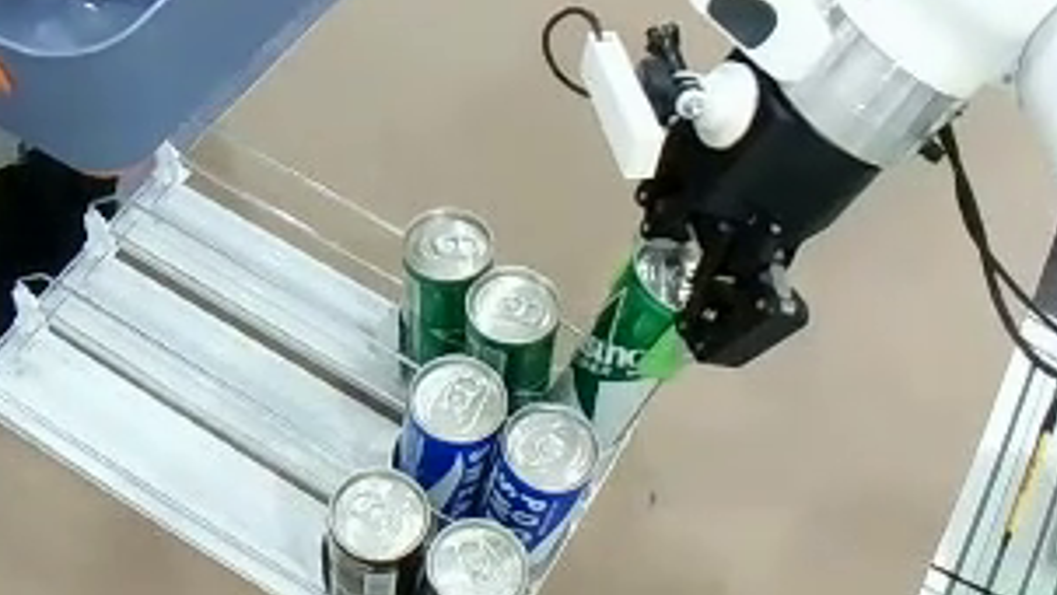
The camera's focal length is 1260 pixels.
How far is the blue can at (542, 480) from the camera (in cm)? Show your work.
Physical size ~ 4.6 cm
Opposite edges: (498, 456), (578, 499)
Apparent size = sqrt((578 - 498)**2 + (499 - 456)**2) = 91 px
Depth = focal length * physical size / apparent size = 1260 * 4.6 / 91 = 63.7 cm
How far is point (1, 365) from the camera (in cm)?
77.5
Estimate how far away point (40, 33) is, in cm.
61.8
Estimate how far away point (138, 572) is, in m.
0.73
